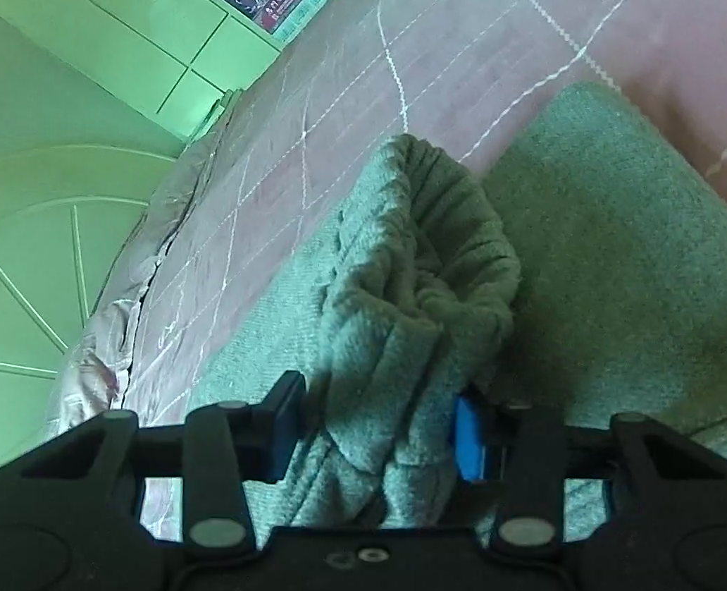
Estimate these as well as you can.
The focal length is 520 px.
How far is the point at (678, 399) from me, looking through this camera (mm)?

118

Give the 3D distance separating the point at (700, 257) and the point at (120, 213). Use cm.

169.3

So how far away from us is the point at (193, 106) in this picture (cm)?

197.4

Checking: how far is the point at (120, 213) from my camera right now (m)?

1.556

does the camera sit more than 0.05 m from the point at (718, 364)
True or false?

True.

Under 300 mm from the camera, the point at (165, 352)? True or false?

False.

